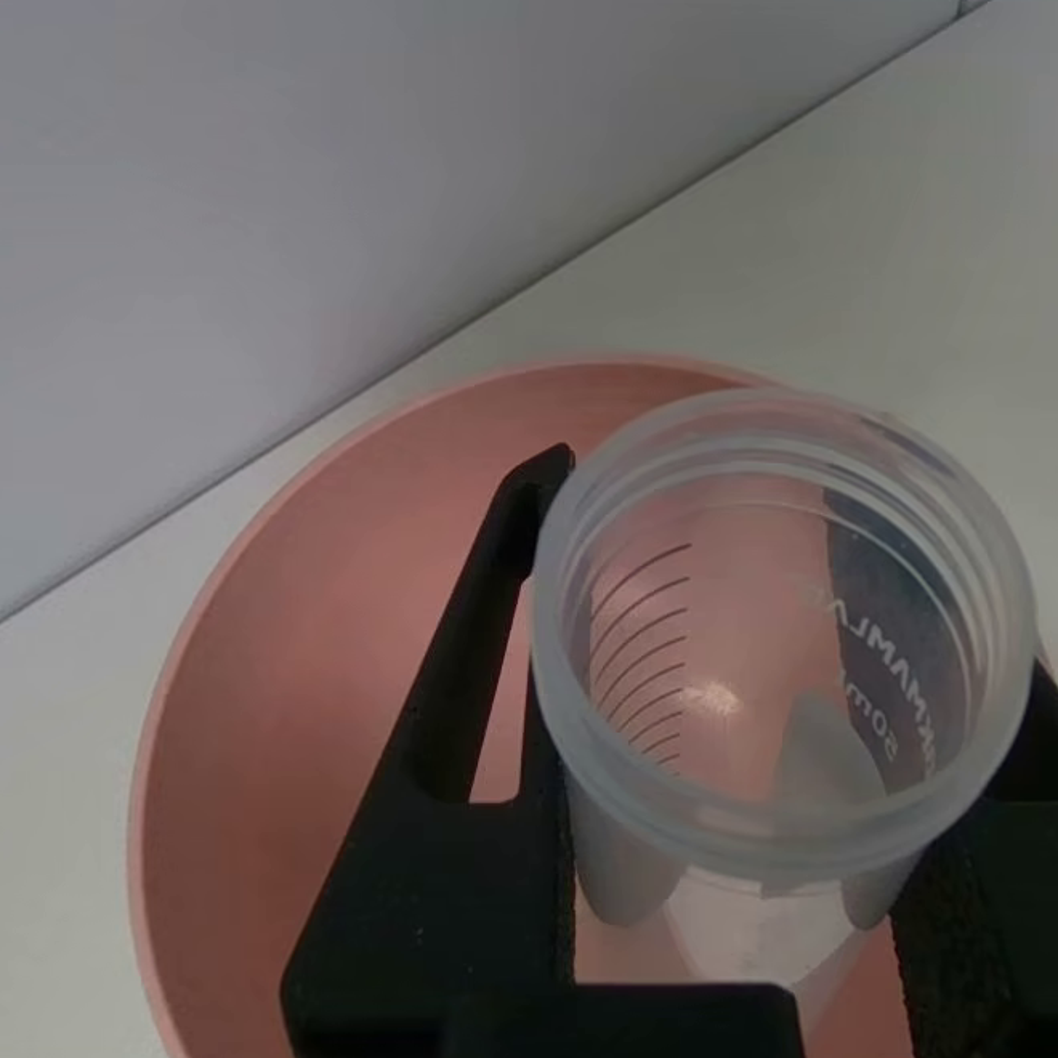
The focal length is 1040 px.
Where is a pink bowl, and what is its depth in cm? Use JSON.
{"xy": [318, 605], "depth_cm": 20.8}
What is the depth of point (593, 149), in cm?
27.0
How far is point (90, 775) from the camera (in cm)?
25.7
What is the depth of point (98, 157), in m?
0.19
